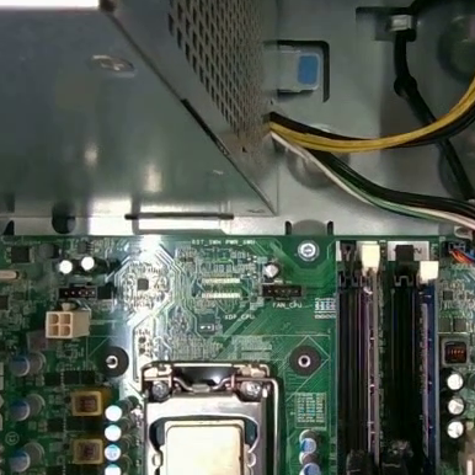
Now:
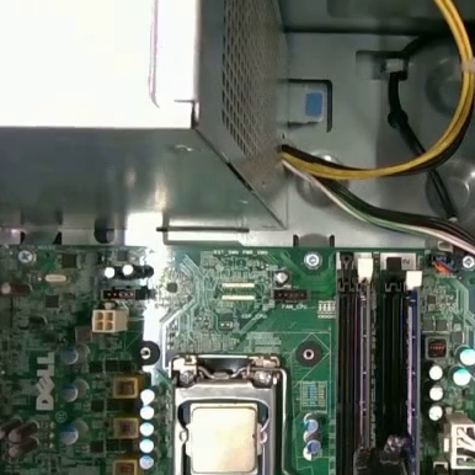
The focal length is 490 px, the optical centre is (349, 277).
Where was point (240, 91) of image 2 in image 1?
[204, 9]
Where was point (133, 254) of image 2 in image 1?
[96, 245]
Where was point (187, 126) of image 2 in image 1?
[94, 5]
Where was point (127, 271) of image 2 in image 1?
[87, 265]
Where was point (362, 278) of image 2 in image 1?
[367, 270]
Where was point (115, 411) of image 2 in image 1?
[76, 431]
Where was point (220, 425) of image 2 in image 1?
[201, 446]
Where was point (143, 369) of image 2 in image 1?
[109, 381]
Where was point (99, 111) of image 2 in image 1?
out of view
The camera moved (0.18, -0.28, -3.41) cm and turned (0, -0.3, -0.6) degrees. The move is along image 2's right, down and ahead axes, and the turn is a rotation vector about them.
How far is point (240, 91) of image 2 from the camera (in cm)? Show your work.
In image 1: (204, 9)
Lens distortion: small
Without the rotation = (204, 9) rotated by (0, 0.3, 0.6) degrees = (210, 8)
Shift in y = 8 − 91 = -83 px
Pixels from centre = 8 − 277 = -269 px
Depth = (focal length × move down − pixels from centre × move ahead) ÷ shift = (490 × (-0.28) − (-269) × (-3.41)) ÷ (-83) = (-137.2 − 917.29) ÷ (-83) = -1054.49 ÷ (-83) = 12.7 cm
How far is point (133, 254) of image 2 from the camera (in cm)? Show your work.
In image 1: (96, 245)
Lens distortion: small
Without the rotation = (96, 245) rotated by (0, 0.3, 0.6) degrees = (100, 242)
Shift in x = 100 − 133 = -33 px
Pixels from centre = 100 − 349 = -249 px
Depth = (focal length × move right − pixels from centre × move ahead) ÷ shift = (490 × 0.18 − (-249) × (-3.41)) ÷ (-33) = (88.2 − 849.09) ÷ (-33) = -760.89 ÷ (-33) = 23.1 cm
